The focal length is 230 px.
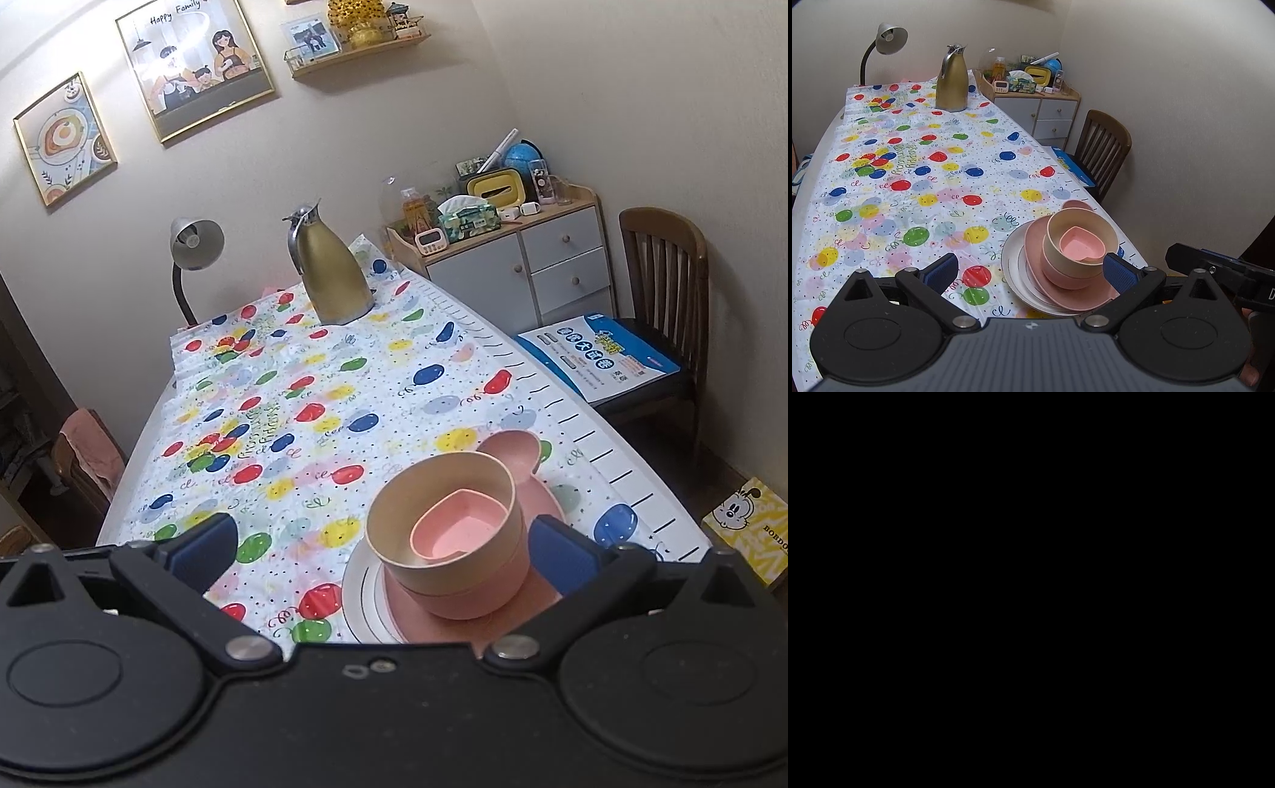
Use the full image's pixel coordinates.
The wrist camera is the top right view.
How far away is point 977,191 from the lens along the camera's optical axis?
0.504m

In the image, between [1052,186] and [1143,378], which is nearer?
[1143,378]

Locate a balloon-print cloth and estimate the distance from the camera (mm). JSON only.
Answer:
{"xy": [913, 169], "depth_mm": 515}

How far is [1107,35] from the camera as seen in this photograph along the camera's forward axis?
969 millimetres

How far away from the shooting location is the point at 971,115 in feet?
2.668

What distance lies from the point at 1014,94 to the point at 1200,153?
945 millimetres

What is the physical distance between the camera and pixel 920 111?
0.769 meters

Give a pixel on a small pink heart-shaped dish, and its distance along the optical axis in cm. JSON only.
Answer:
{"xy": [1082, 245], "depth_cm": 35.4}

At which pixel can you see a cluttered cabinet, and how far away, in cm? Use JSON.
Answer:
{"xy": [1049, 108], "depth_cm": 123.1}

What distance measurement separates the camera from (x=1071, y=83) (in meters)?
1.321

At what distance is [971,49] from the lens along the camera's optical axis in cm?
104.3

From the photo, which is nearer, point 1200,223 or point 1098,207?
point 1098,207

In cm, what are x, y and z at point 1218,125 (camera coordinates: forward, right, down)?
(66.7, 78.9, -31.9)

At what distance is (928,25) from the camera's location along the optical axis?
0.818m

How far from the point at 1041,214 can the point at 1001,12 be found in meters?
1.228

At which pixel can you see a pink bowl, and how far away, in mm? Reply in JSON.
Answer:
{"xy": [1061, 276], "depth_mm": 309}

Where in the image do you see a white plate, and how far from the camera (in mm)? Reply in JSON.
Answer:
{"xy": [1011, 266], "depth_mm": 359}

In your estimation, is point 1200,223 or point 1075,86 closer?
point 1200,223

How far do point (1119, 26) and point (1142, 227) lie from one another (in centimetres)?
113.8

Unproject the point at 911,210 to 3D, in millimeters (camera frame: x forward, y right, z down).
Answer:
(417, -245, 19)

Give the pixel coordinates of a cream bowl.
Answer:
(1055, 245)

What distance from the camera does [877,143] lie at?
0.567 metres

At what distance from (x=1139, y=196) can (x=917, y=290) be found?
3.995 ft
